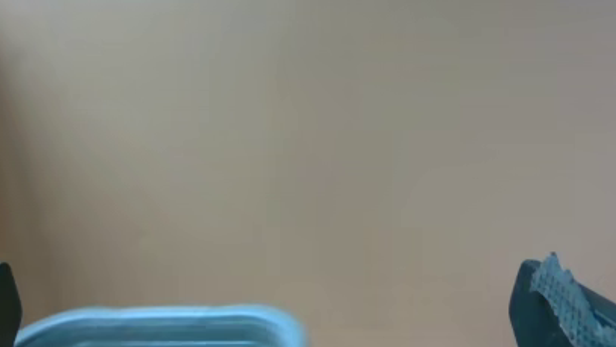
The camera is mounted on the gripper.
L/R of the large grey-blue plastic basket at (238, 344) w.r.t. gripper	left
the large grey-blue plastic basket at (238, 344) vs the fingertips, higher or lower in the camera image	lower
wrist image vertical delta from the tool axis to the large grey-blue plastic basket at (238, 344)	13 inches down
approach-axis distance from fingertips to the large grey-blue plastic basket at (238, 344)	10 inches
